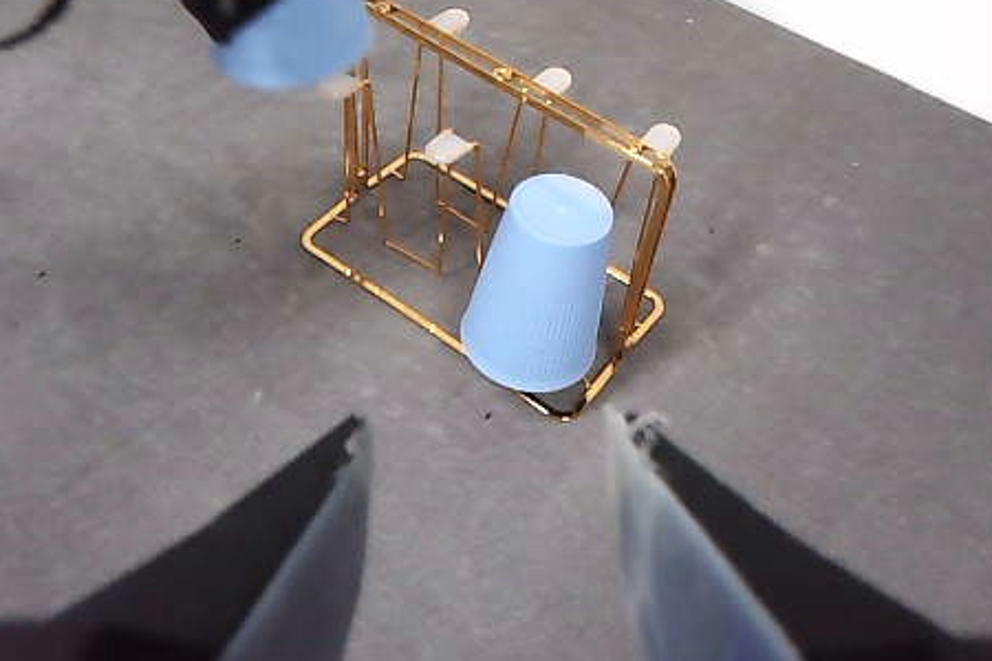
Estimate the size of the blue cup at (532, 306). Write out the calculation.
Actual span ≈ 12.1 cm
Opposite edges: (521, 388), (551, 174)
Apparent span = √((551 - 521)² + (388 - 174)²) = 216 px
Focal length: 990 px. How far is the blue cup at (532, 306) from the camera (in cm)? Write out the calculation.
Distance = focal length · actual span / apparent span = 990 · 12.1 / 216 = 55.5 cm
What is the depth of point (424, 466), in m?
0.57
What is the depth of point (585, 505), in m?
0.57
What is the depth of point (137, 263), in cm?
64.4
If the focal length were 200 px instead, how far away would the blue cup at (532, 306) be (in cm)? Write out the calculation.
Distance = focal length · actual span / apparent span = 200 · 12.1 / 216 = 11.2 cm
